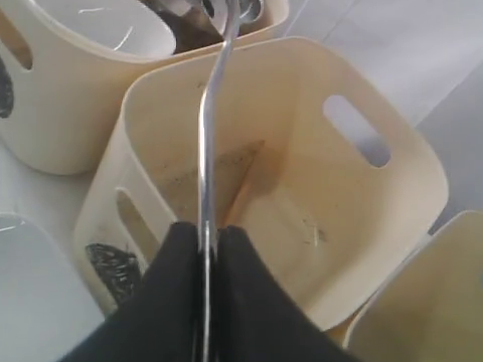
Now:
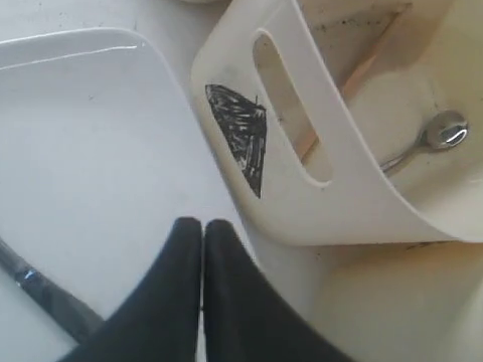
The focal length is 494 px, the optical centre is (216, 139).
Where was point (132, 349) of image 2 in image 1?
on the gripper
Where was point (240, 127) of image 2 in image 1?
[121, 278]
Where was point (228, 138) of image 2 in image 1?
[113, 292]
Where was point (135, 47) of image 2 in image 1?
[15, 227]
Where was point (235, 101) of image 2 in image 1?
[112, 254]
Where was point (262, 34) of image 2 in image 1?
[120, 192]
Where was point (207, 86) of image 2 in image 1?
[87, 247]
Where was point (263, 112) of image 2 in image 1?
[134, 259]
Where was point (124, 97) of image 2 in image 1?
[9, 275]
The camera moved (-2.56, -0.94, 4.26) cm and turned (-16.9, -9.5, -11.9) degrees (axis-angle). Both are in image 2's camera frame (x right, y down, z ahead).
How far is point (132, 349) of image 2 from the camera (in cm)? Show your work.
Match in image 1: it moves with the camera, so can't triangulate
Depth by eye ≈ 7.0 cm
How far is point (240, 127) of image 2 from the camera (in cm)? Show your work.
Match in image 1: (121, 278)
Lens distortion: small
Without the rotation = (121, 278) rotated by (16.9, 9.5, 11.9) degrees = (195, 115)
Parallax in x = 195 - 240 = -45 px
Pixels from centre = 195 - 216 = -21 px
Depth = (focal length × move right - pixels from centre × move ahead) / parallax = (494 × (-2.56) - (-21) × 4.26) / (-45) = (-1264.64 - (-89.46)) / (-45) = -1175.18 / (-45) = 26.1 cm
